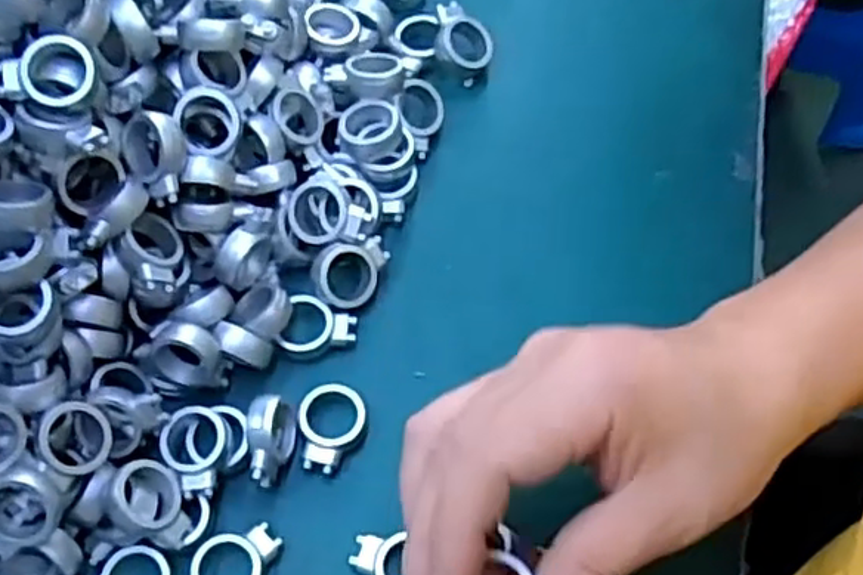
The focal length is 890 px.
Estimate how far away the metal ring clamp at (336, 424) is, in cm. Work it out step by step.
Edge pixels: (330, 383), (330, 476)
True size: about 3.6 cm
Apparent size = 476 - 383 = 93 px
Depth = focal length * true size / apparent size = 890 * 3.6 / 93 = 34.5 cm
